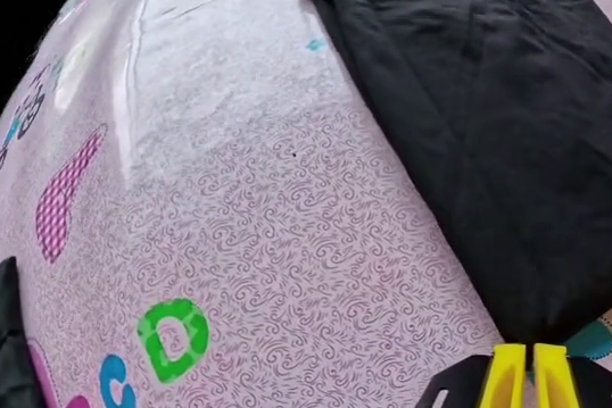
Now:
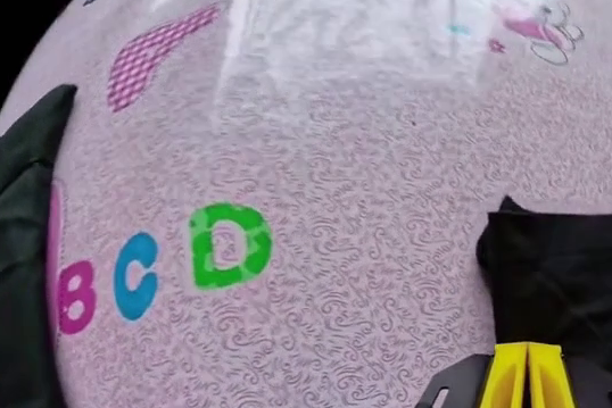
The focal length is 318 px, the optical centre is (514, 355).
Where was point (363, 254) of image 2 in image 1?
[287, 296]
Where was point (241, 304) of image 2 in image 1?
[200, 382]
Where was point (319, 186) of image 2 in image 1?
[229, 253]
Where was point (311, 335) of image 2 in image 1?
[266, 387]
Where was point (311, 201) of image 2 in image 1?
[226, 269]
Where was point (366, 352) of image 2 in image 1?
[320, 384]
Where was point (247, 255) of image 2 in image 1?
[190, 340]
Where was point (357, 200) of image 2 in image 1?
[266, 250]
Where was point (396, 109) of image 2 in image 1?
[274, 150]
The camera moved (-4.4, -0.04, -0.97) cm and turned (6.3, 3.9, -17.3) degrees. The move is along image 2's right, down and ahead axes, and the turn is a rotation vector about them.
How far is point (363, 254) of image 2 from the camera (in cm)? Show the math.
In image 1: (287, 296)
Lens distortion: too large to triangulate
Depth by eye ≈ 15.8 cm
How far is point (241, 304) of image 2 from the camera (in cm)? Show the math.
In image 1: (200, 382)
Lens distortion: too large to triangulate
Depth by eye ≈ 12.4 cm
